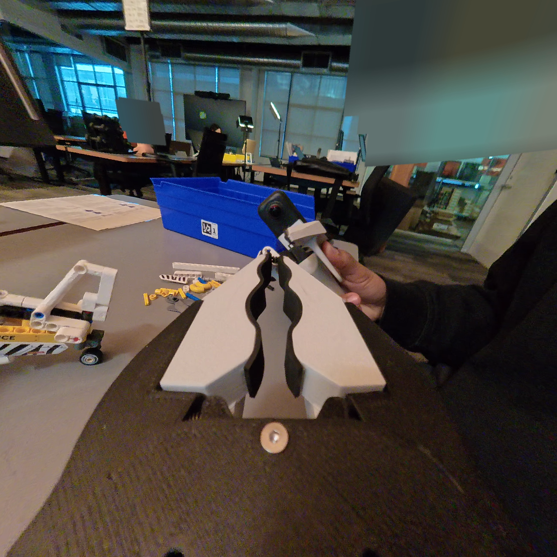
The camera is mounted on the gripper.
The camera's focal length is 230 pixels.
- Can you tell how far the point at (x=508, y=260) is from the camera?
1. 8.2in
2. 12.0in
- 2
- Compare the depth of the point at (x=515, y=267) and the point at (x=79, y=342). Which is farther?
1. the point at (x=515, y=267)
2. the point at (x=79, y=342)
- 1
- How far does the point at (x=278, y=203) lie from the point of view of this shot?
1. 24.4in
2. 11.9in
- 2
- Compare the point at (x=485, y=235) with the point at (x=208, y=5): which one is closer to the camera?
1. the point at (x=485, y=235)
2. the point at (x=208, y=5)
- 1
- From the camera, how far is the point at (x=132, y=530)?
1. 2.3in
2. 1.5in
3. 1.0in
4. 0.7in
- 2
